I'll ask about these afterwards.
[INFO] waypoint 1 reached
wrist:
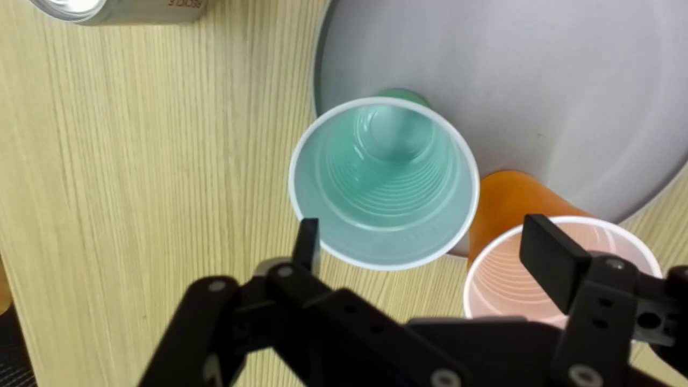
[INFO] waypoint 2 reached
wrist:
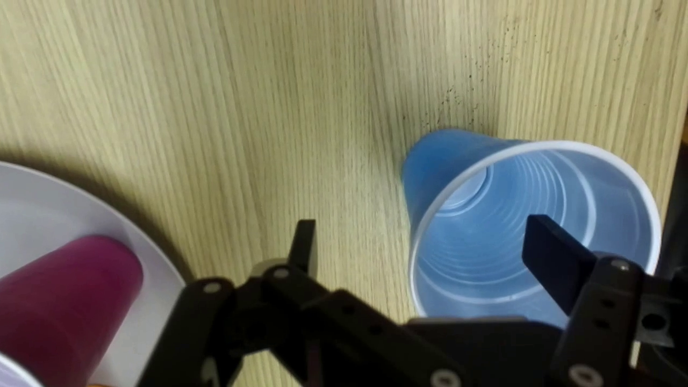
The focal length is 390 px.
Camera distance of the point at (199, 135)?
24.4 cm, roughly.
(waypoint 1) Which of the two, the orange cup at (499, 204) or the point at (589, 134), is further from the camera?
That's the point at (589, 134).
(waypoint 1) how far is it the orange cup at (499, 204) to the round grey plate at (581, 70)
approx 11.4 cm
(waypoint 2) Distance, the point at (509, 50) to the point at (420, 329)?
It's about 19.2 cm.
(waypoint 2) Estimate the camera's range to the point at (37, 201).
It's roughly 25.3 cm from the lens.
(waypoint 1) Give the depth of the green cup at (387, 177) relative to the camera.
Looks like 27.6 cm.
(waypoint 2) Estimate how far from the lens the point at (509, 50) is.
Looks like 22.8 cm.
